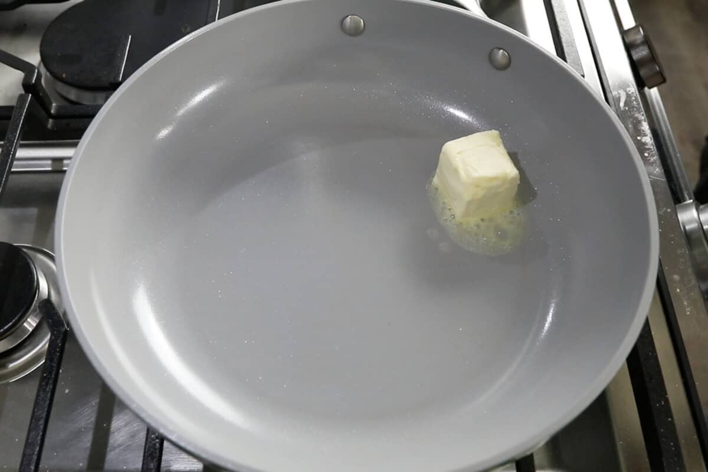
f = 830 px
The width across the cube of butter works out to 4 centimeters.
